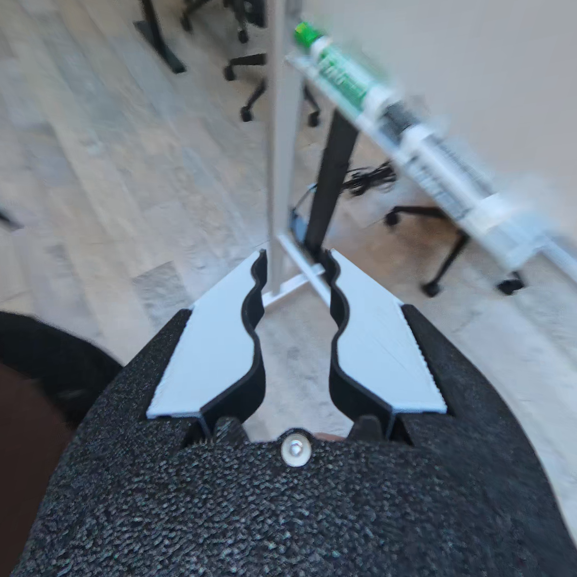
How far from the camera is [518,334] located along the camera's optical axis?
110.2 cm

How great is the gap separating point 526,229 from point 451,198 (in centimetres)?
5.4

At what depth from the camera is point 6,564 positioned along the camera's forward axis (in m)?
0.16

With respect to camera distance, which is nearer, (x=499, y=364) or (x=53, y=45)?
(x=499, y=364)

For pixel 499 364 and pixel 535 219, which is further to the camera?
pixel 499 364

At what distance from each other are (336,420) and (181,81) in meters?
2.00

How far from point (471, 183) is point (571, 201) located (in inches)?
2.33

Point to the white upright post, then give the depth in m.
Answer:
[284,134], 0.383 m

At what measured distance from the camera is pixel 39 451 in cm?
20.1

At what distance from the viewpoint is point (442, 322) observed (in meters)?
1.10

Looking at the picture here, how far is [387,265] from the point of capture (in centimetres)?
119.8

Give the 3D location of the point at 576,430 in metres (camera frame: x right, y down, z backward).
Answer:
(1.071, 0.528, -0.965)

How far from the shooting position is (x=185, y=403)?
0.215 ft

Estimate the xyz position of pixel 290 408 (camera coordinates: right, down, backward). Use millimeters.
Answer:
(11, 421, -950)

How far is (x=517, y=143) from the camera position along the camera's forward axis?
16.6cm

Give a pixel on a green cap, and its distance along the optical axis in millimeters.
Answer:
[306, 33], 245 millimeters

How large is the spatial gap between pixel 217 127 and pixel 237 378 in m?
1.71

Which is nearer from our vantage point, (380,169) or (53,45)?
(380,169)

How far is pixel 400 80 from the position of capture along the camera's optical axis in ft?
0.67

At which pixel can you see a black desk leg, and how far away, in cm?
(331, 182), 78.2 cm

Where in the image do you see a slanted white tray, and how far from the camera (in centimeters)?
(373, 133), 22.0 centimeters
